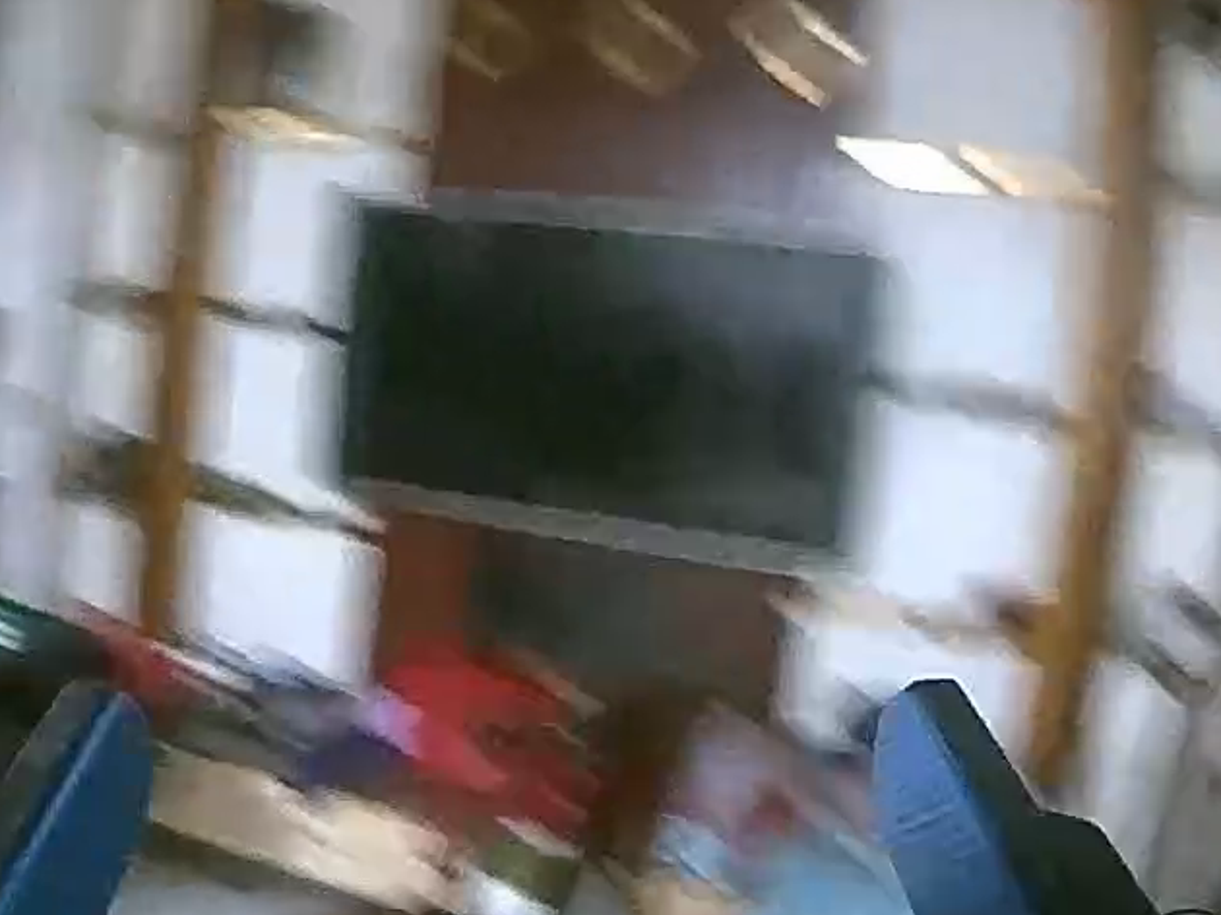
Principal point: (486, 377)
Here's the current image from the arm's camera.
Roughly where is the television relative to the camera, in cm? Use x forward, y right, z down for the axes and give x, y, z.
(235.6, 22.4, -2.7)
